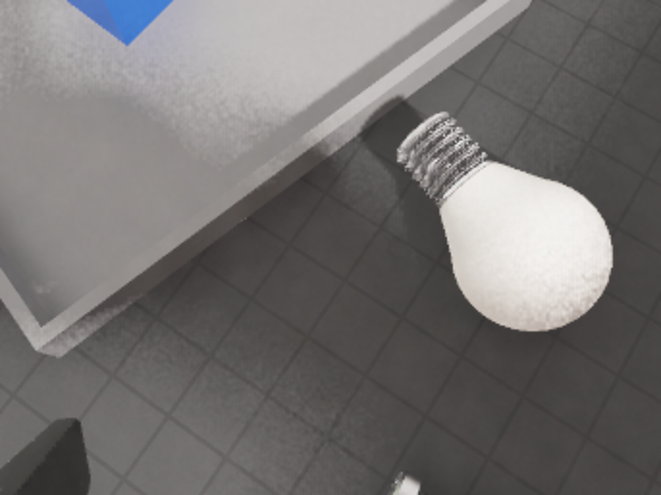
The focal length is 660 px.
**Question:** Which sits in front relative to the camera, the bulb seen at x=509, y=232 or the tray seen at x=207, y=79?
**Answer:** The bulb

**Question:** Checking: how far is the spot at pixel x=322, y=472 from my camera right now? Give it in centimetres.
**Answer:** 23.3 centimetres

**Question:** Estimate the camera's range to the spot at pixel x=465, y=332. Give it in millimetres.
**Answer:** 248 millimetres

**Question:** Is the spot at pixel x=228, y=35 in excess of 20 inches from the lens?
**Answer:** No

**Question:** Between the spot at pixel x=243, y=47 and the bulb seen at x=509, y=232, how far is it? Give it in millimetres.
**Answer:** 141 millimetres

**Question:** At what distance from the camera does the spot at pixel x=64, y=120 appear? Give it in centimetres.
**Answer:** 26.5 centimetres

